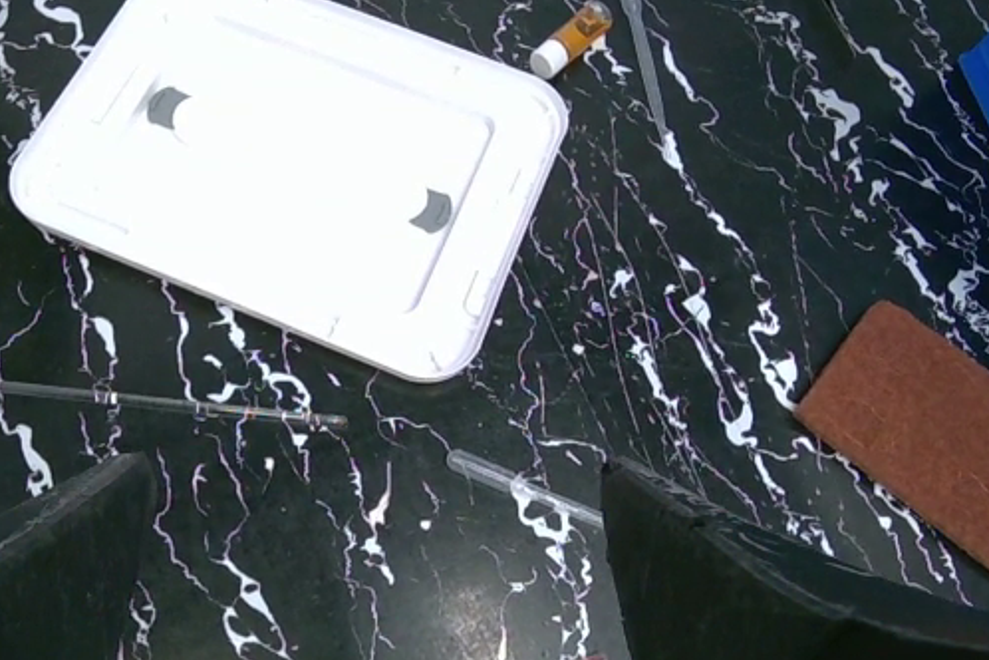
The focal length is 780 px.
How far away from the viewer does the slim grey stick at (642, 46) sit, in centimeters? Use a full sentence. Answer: The estimated depth of the slim grey stick at (642, 46) from the camera is 52.2 centimeters.
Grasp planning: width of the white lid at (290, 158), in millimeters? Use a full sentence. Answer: The real width of the white lid at (290, 158) is roughly 290 millimeters.
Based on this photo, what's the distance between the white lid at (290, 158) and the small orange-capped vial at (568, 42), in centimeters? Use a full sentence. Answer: In the real scene, the white lid at (290, 158) and the small orange-capped vial at (568, 42) are separated by 20.2 centimeters, point to point.
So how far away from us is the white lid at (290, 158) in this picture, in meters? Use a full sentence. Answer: From the lens, the white lid at (290, 158) is about 0.479 meters away.
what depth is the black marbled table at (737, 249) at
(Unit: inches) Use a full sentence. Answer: In camera coordinates, the black marbled table at (737, 249) has a depth of 18.8 inches.
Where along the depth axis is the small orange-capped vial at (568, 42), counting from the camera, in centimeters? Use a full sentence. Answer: Looking through the camera, the small orange-capped vial at (568, 42) is about 51.0 centimeters away.
